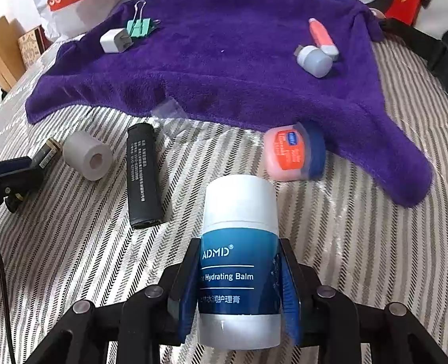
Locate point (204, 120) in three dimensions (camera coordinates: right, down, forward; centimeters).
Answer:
(-1.5, -4.5, 17.8)

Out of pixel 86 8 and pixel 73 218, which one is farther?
pixel 86 8

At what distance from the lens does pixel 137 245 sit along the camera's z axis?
0.454ft

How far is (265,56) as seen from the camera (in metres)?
0.206

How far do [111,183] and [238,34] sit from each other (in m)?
0.202

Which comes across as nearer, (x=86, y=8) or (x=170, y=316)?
(x=170, y=316)

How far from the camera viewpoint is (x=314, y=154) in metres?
0.129

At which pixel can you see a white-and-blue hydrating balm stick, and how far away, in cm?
[240,216], 9.9 cm

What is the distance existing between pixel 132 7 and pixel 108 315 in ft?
1.277

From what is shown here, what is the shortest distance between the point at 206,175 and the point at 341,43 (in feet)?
0.664

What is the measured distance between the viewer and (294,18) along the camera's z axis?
0.238 meters

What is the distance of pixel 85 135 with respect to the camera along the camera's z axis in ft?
0.516

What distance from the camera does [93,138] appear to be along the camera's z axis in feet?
0.515

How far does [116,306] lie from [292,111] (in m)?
0.134

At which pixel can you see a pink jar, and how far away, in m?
[290,152], 0.134 m

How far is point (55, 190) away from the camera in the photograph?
0.556 ft

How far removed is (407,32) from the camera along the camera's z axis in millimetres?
203

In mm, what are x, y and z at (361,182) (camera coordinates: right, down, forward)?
(87, 0, 138)

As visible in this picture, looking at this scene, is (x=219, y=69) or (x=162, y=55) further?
(x=162, y=55)
